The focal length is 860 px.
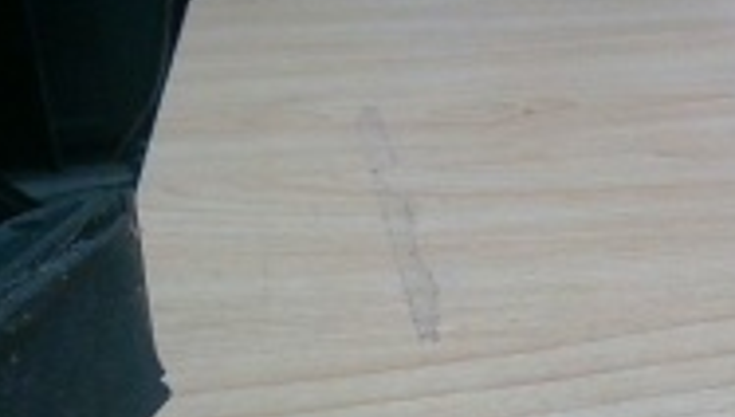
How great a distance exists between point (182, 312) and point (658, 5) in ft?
1.07

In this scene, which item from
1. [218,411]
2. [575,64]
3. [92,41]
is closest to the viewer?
[218,411]

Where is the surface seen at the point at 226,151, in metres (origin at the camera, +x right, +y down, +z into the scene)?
(-0.049, -0.020, 0.313)

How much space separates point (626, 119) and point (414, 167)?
3.56 inches

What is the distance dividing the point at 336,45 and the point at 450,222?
16.2cm

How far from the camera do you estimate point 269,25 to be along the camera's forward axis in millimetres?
426

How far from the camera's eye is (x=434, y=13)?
0.44 meters

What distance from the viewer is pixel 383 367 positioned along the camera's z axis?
0.21 metres

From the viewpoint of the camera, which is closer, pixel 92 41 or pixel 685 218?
pixel 685 218

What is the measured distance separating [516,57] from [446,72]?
38mm

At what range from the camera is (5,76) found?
4.571ft

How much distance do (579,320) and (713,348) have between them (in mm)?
35

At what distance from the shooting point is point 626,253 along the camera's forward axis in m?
0.25

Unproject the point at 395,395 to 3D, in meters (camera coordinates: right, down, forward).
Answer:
(0.007, 0.043, 0.200)

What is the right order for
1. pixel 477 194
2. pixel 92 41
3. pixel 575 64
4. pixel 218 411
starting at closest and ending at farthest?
pixel 218 411 → pixel 477 194 → pixel 575 64 → pixel 92 41

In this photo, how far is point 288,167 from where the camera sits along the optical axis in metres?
0.30

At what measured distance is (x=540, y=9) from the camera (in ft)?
1.45

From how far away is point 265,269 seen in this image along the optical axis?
249mm

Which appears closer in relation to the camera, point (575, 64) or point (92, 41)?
point (575, 64)

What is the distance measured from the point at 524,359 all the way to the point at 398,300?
0.133ft

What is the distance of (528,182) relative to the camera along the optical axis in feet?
0.93

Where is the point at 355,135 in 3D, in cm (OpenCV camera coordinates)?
(-0.3, -2.7, 31.9)

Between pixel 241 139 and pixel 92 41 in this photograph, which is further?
pixel 92 41
